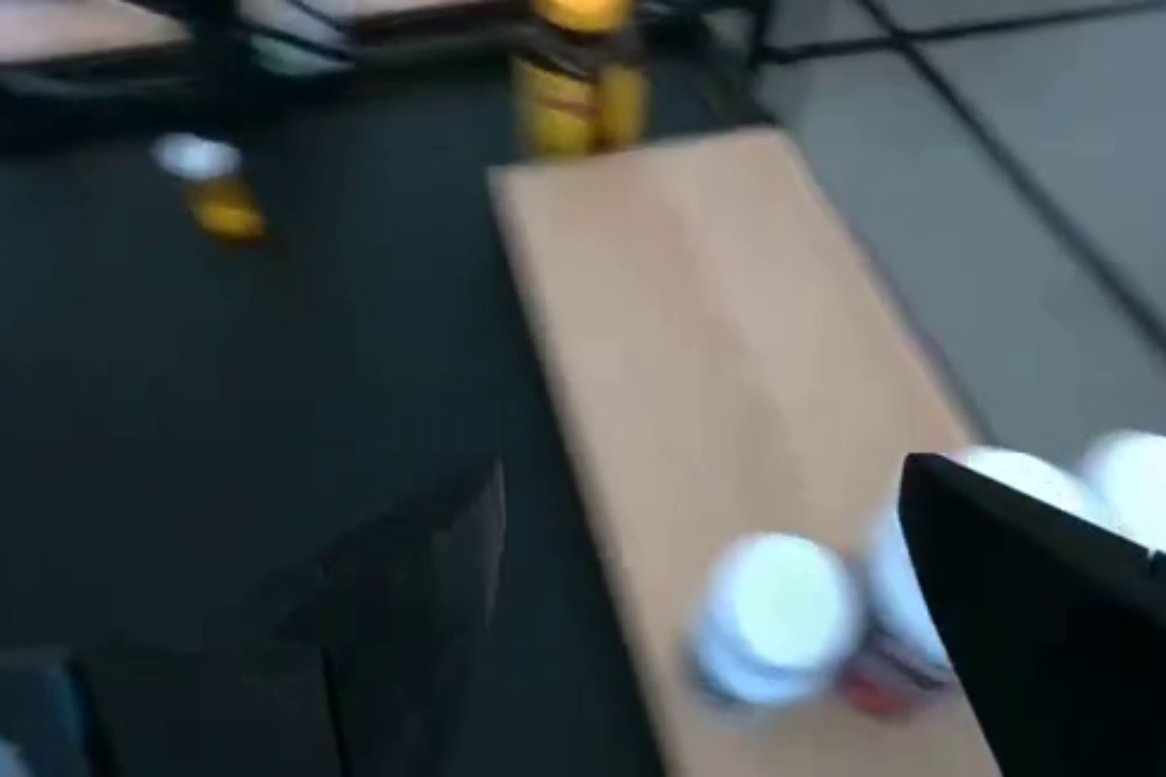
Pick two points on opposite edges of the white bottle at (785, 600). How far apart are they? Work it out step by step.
True span ≈ 5.6 cm
Opposite edges: (754, 710), (803, 538)
Apparent span = √((803 - 754)² + (710 - 538)²) = 179 px
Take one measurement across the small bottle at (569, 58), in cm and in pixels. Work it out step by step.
True span ≈ 7.6 cm
Opposite edges: (516, 62), (640, 53)
Apparent span = √((640 - 516)² + (62 - 53)²) = 124 px
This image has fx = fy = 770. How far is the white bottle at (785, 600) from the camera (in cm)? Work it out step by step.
Depth = focal length · true span / apparent span = 770 · 5.6 / 179 = 24.1 cm
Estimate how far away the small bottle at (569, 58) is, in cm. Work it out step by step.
Depth = focal length · true span / apparent span = 770 · 7.6 / 124 = 47.2 cm
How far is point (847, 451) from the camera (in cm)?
37.9
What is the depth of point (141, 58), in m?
0.572
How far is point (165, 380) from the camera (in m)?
0.432
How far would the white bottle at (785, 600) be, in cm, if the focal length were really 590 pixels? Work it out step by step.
Depth = focal length · true span / apparent span = 590 · 5.6 / 179 = 18.5 cm
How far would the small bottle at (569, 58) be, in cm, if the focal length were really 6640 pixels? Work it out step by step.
Depth = focal length · true span / apparent span = 6640 · 7.6 / 124 = 407.0 cm
